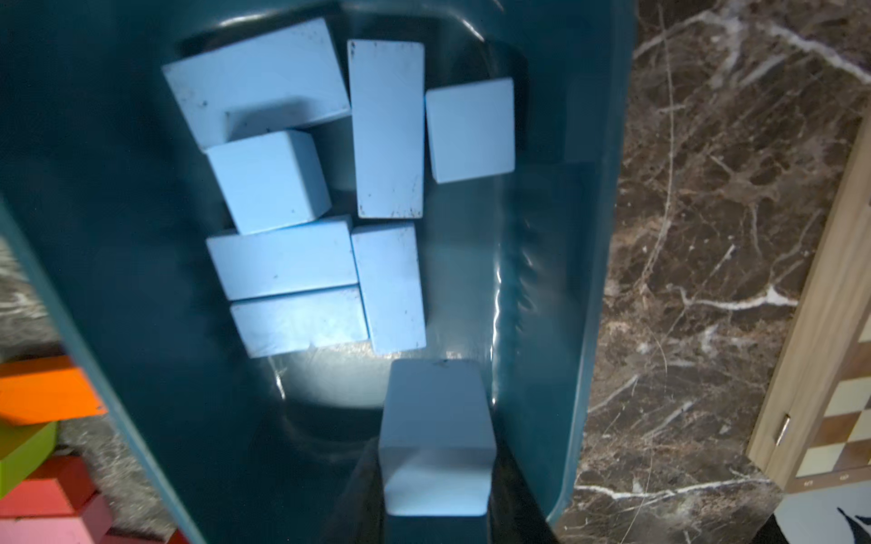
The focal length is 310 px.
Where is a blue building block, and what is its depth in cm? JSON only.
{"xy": [470, 112], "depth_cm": 10.7}
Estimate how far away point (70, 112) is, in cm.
8.9
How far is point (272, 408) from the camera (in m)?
0.176
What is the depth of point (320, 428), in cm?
19.0
